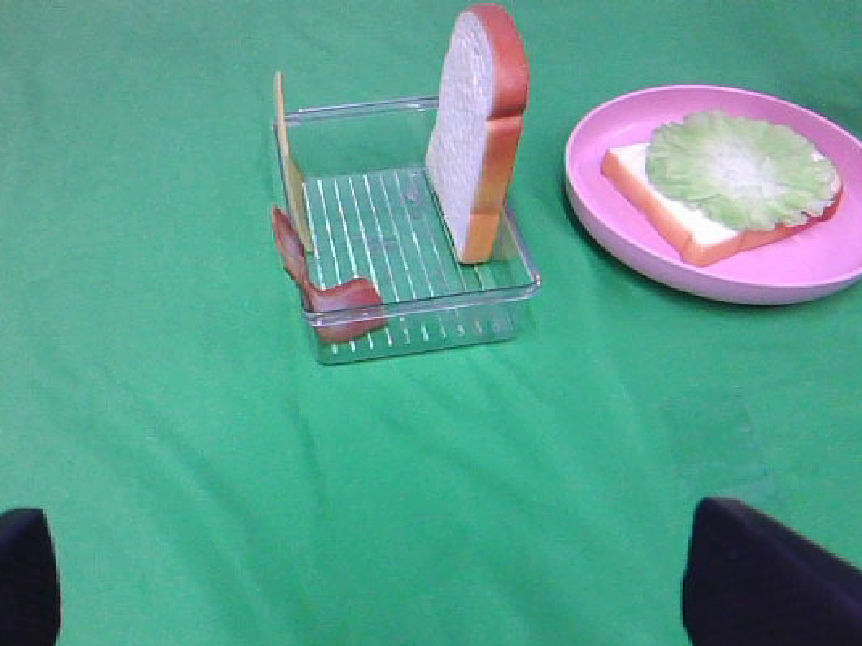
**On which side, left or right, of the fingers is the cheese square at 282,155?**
left

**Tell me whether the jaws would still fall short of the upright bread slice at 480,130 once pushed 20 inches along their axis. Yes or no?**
No

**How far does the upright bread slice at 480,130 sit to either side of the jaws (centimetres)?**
6.6 to the right

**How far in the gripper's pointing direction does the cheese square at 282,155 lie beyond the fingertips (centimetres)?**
40.4

